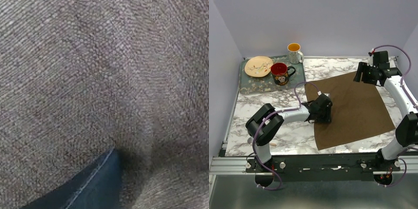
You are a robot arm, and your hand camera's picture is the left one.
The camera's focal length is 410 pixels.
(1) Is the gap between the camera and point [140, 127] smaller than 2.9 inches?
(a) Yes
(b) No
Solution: b
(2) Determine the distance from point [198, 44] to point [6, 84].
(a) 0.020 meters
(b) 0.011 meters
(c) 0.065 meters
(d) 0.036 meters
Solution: c
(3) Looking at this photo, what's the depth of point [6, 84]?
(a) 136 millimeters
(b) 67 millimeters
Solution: a
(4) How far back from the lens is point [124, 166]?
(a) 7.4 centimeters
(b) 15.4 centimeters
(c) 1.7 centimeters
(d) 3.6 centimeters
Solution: b
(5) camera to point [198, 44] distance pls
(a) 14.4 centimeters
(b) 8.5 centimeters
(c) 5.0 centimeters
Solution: a
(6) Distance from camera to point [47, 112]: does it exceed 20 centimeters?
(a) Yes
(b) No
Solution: b
